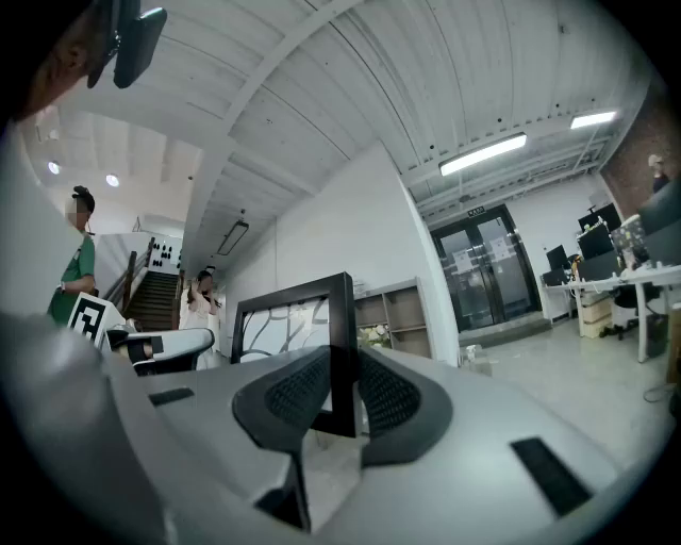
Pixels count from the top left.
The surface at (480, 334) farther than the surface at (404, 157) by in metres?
0.80

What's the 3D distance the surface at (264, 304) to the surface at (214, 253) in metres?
4.32

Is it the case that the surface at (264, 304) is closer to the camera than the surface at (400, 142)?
Yes

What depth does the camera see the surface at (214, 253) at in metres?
3.20

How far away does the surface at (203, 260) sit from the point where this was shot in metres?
3.33

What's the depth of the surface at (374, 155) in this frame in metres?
1.48

